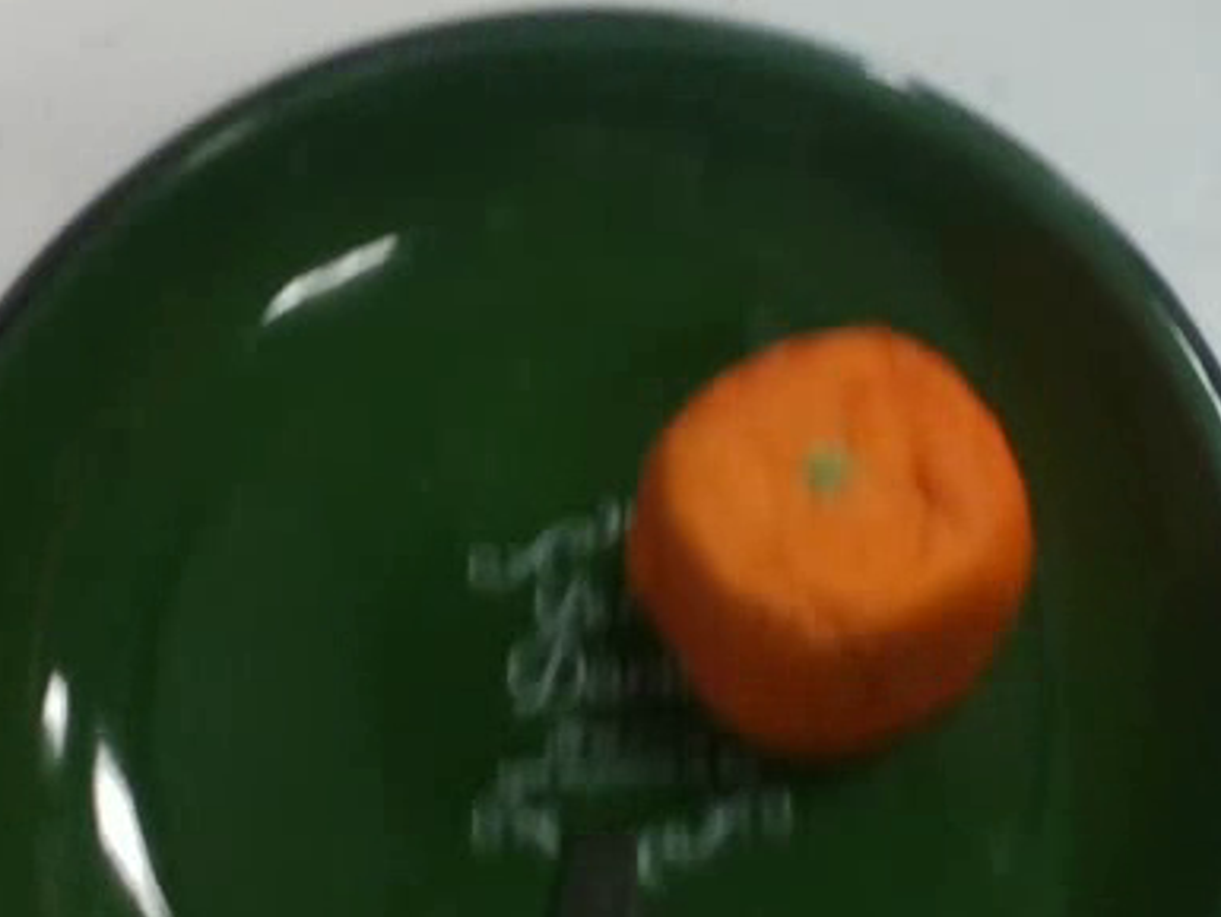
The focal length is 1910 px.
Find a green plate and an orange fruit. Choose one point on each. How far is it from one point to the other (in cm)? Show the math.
Green plate: at (255, 664), depth ~ 32.1 cm
Orange fruit: at (835, 537), depth ~ 29.5 cm
Gap in the image plane ~ 9.8 cm
Depth gap = 32.1 - 29.5 = 2.6 cm
Total distance = sqrt(gap in the image plane**2 + depth gap**2) = sqrt(9.8**2 + 2.6**2) = 10.1 cm
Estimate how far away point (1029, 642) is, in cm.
32.9
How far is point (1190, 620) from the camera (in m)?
0.320
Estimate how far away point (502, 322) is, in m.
0.341
